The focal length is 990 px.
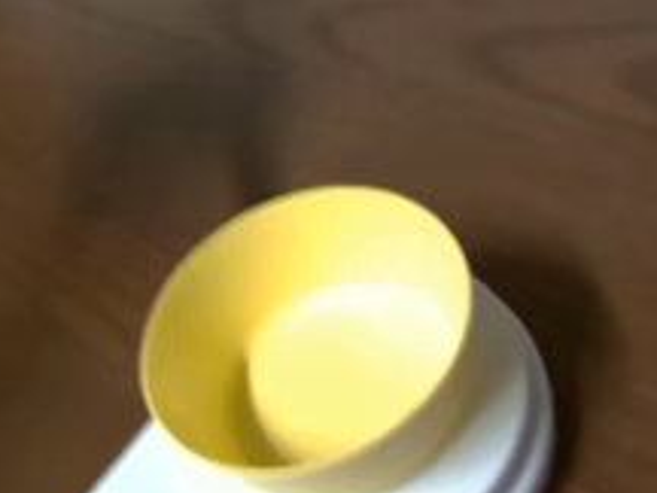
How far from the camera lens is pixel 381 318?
0.373 meters

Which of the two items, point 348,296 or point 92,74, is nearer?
point 348,296

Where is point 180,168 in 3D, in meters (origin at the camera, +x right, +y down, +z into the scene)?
(-0.084, -0.044, 0.554)

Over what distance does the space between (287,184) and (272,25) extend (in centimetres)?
14.9

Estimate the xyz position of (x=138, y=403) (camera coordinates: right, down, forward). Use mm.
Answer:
(-88, 71, 449)

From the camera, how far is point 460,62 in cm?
53.4

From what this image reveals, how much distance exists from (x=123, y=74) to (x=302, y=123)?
0.534ft

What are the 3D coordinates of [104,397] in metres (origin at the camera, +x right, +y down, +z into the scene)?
(-0.105, 0.070, 0.457)

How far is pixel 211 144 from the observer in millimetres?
561

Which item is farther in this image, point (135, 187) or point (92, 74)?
point (92, 74)

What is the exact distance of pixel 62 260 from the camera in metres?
0.536

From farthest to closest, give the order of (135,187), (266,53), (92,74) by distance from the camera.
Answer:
(92,74)
(266,53)
(135,187)

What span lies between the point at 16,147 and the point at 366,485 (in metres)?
0.401

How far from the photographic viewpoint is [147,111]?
1.983 ft

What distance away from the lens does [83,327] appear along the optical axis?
0.494 m

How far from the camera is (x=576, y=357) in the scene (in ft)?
1.285

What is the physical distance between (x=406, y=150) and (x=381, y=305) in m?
0.148

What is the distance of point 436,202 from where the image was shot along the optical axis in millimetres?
471

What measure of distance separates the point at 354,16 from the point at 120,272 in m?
0.213

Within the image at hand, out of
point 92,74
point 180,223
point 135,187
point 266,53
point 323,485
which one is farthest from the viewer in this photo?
point 92,74

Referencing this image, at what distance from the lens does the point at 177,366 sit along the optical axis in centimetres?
36.1

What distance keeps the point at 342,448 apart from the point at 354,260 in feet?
0.235
